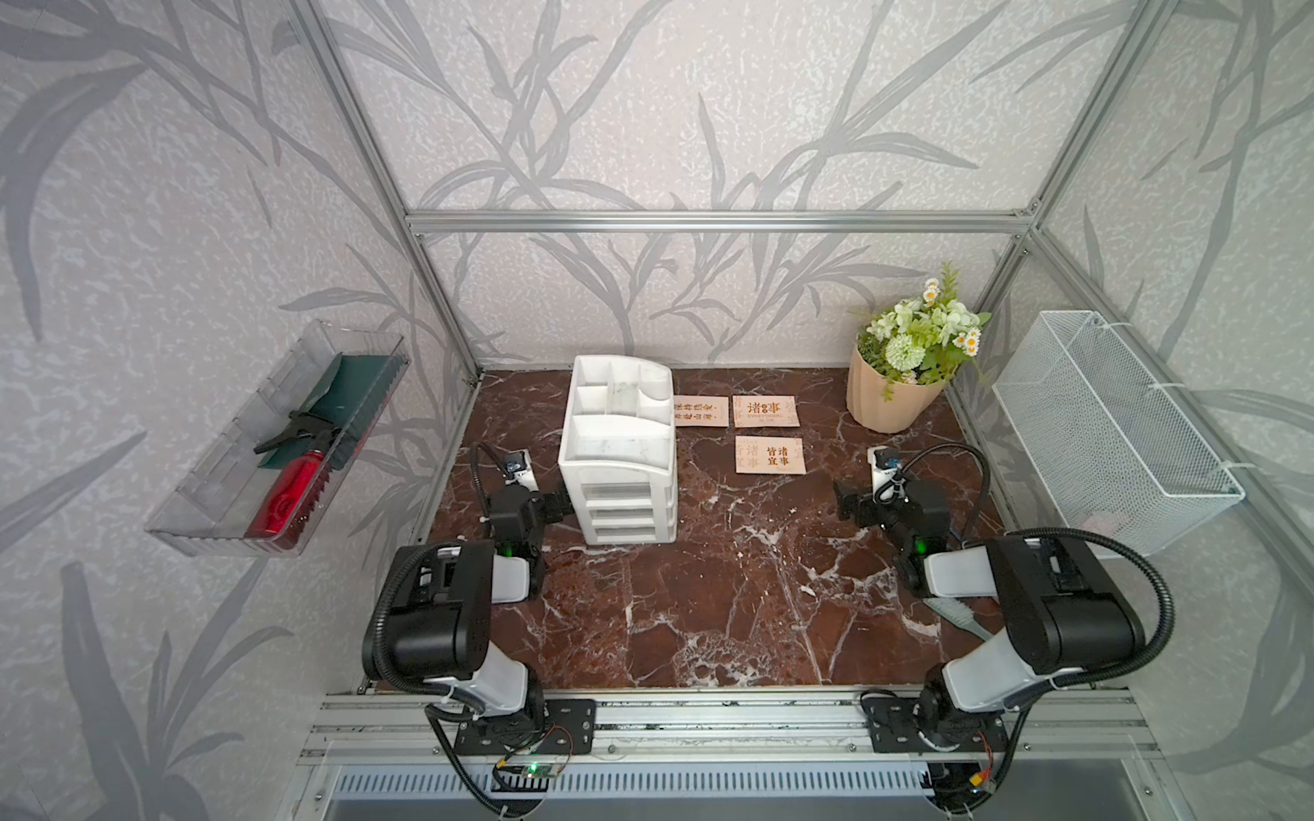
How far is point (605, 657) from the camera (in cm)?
81.8
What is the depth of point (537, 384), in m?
1.20
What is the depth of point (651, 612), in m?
0.86
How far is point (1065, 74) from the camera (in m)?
0.80
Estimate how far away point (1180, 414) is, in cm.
66.2
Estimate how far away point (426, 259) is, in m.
1.01
